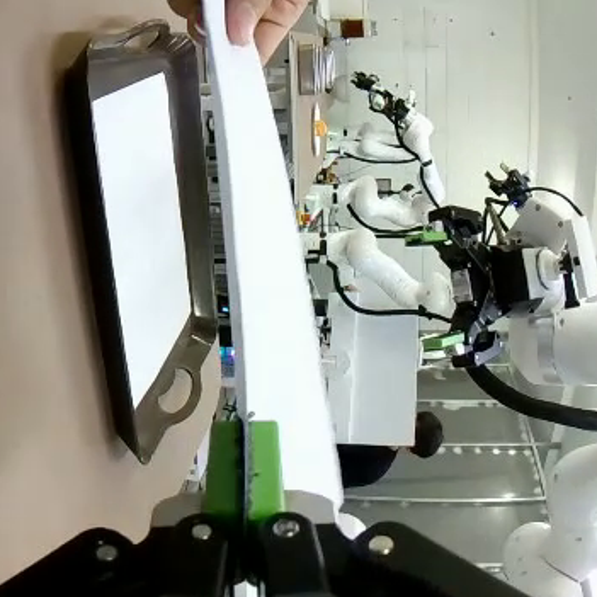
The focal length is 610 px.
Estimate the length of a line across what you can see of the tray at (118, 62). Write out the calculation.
Physical span ≈ 40.5 cm
Edges: (127, 33), (161, 440)
Apparent span = sqrt((161 - 127)^2 + (440 - 33)^2) = 408 px
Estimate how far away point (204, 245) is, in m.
0.754
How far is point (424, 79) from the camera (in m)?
4.147
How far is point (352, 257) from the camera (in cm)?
222.7
